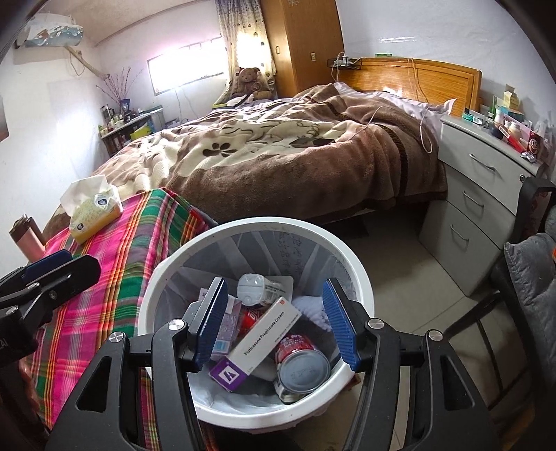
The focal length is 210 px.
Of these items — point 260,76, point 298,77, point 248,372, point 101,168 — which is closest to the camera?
point 248,372

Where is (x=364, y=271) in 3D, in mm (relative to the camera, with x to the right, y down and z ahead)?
(88, 40, 191)

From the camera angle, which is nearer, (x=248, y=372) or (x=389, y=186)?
(x=248, y=372)

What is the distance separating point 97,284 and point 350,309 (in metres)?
0.33

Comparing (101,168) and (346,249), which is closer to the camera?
(346,249)

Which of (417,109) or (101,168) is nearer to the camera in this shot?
(417,109)

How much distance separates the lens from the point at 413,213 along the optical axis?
3.169 feet

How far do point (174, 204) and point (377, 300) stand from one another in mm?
708

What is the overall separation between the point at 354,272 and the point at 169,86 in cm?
283.8

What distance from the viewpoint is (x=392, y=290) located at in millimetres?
687

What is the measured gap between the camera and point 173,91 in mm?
1992

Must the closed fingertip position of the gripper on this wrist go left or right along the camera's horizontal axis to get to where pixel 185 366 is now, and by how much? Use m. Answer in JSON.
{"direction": "left", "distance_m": 0.032}

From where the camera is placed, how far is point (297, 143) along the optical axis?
0.72 m

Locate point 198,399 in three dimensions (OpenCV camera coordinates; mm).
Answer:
(-63, 143, 131)

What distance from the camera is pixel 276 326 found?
0.24 metres

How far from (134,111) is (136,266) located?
266.2cm

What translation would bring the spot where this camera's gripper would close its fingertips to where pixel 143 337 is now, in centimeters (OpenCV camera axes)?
(-5.4, 0.7, -6.1)

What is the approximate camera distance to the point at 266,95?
6.850 feet

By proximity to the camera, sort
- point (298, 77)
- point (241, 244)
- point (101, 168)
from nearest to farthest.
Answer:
point (241, 244) → point (101, 168) → point (298, 77)

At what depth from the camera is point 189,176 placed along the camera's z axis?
1.983ft

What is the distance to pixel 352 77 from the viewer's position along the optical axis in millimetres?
1358

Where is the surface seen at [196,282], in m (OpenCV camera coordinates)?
(-0.103, 0.072, 0.275)

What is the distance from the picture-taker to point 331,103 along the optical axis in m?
1.00

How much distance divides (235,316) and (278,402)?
11.5cm

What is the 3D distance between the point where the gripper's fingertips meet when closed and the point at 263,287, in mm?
134

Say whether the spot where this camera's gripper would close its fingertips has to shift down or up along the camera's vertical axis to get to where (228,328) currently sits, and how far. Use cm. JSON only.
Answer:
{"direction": "down", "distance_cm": 7.1}

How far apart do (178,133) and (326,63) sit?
1.47m
